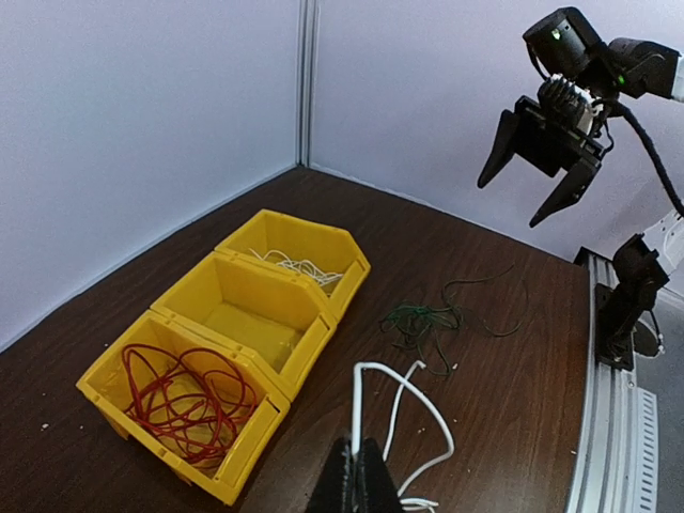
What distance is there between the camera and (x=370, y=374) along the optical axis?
0.41 m

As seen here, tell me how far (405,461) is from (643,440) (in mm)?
325

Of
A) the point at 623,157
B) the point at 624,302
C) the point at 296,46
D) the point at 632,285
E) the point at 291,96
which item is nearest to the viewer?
the point at 632,285

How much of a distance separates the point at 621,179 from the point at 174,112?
83.1cm

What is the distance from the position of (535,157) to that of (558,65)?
104 mm

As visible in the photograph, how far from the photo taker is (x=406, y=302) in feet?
1.66

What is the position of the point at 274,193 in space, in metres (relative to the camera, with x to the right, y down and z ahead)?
(-0.163, -0.155, 0.736)

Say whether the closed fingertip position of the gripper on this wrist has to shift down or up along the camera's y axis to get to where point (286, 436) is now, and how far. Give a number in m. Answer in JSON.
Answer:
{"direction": "down", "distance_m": 0.119}

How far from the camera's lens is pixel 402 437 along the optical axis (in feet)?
1.13

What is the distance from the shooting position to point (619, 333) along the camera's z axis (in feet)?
1.47

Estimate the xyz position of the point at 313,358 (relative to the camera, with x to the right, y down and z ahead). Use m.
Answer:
(-0.040, 0.097, 0.377)

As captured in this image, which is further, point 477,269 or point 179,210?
point 179,210

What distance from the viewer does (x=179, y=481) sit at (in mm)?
279

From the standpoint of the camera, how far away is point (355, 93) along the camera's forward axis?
0.75m

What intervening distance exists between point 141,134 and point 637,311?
2.700 ft

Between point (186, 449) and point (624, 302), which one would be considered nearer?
point (186, 449)

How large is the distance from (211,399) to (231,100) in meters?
0.55

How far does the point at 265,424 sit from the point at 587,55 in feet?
1.60

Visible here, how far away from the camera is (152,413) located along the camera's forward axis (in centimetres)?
32.9

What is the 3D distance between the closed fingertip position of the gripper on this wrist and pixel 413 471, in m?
0.27

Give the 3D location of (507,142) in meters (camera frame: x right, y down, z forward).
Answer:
(0.149, -0.120, 0.309)

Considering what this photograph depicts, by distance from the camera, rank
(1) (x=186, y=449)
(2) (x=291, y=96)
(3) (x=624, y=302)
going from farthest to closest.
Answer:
(2) (x=291, y=96) → (3) (x=624, y=302) → (1) (x=186, y=449)

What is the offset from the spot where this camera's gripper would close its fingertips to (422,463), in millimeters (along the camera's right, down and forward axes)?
(71, 144, 228)

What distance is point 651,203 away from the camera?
528 mm

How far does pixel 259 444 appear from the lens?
0.961 ft

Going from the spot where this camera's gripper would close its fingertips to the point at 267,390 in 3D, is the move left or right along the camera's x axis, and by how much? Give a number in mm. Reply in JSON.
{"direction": "left", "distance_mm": 80}
